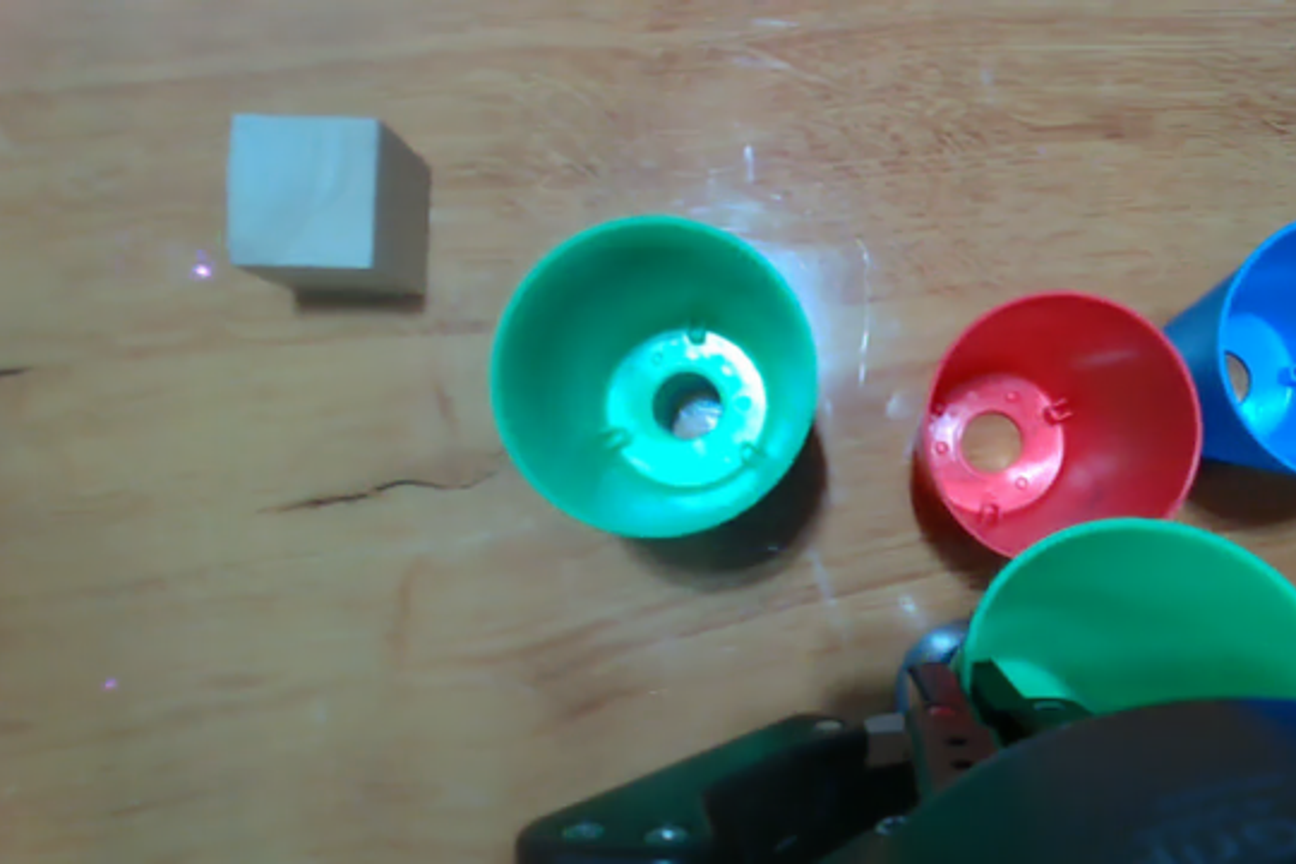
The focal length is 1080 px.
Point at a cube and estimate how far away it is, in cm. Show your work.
Location: (330, 183)
Opposite edges: (229, 205), (428, 205)
Apparent span = 428 − 229 = 199 px
True span ≈ 6.5 cm
Distance from the camera = focal length × true span / apparent span = 1080 × 6.5 / 199 = 35.3 cm
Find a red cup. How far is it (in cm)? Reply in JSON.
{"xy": [1064, 363], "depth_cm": 35.9}
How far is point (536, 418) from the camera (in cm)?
27.9
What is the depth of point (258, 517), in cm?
39.1
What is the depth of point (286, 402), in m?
0.393
